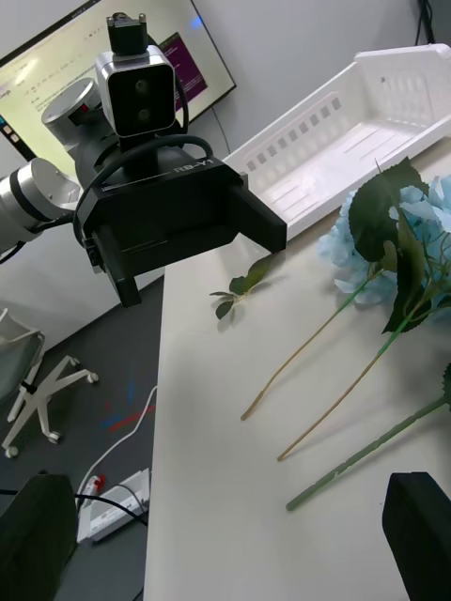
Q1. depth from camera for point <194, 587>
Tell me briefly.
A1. 31.0 centimetres.

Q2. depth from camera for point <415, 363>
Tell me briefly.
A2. 33.6 centimetres.

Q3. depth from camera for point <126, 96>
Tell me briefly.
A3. 21.8 centimetres.

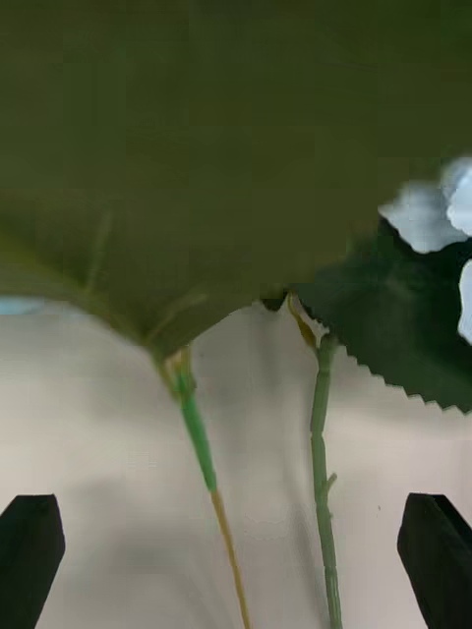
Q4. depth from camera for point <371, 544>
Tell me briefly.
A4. 18.9 centimetres.

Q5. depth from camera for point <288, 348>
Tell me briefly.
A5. 16.3 centimetres.

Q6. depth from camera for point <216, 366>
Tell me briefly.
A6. 15.4 centimetres.

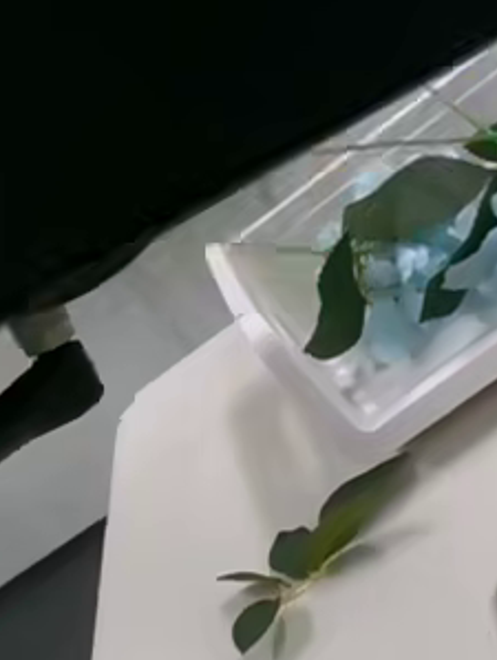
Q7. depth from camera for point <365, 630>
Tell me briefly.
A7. 42.0 centimetres.

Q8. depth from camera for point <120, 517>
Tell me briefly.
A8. 71.6 centimetres.

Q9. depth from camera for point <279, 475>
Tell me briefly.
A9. 60.5 centimetres.

